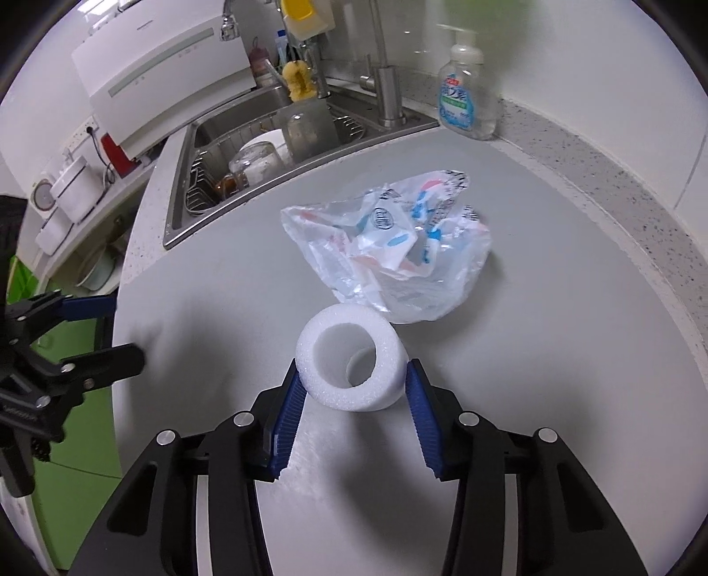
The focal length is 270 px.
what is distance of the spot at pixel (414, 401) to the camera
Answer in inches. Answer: 3.8 inches
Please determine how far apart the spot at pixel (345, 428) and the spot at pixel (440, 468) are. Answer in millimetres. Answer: 92 millimetres
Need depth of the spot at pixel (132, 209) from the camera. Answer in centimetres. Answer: 96.3 centimetres
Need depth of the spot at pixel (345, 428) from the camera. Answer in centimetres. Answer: 14.3 centimetres
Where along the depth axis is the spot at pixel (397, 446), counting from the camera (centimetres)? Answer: 13.3 centimetres
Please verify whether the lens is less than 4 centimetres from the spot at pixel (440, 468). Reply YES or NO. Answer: NO
